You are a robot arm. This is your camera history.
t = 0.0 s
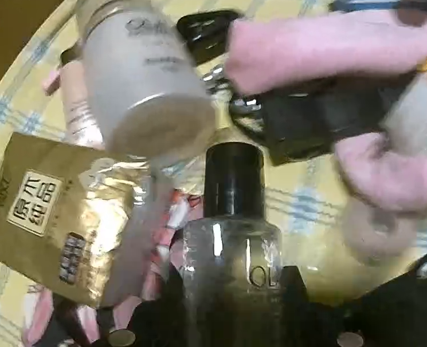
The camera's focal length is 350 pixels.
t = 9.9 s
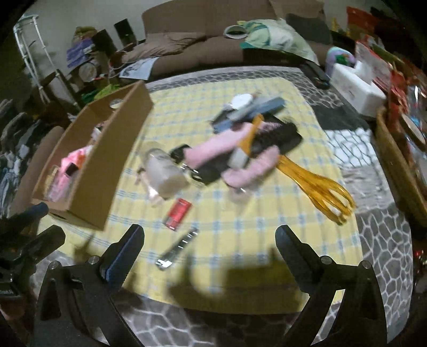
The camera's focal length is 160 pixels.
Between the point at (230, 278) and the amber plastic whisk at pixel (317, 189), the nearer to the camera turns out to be the point at (230, 278).
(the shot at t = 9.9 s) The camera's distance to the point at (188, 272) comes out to 179 millimetres.
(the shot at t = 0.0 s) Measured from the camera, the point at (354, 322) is 104 millimetres away.
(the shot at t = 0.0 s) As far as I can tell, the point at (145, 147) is 135 millimetres from the camera.
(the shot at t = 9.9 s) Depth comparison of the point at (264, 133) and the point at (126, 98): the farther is the point at (126, 98).
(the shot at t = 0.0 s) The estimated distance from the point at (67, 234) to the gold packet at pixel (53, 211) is 11 millimetres.
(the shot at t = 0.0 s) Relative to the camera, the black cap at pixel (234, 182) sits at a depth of 108 millimetres.
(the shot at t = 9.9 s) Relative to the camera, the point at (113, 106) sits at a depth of 413 millimetres.
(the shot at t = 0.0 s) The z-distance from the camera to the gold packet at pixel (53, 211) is 113 millimetres.
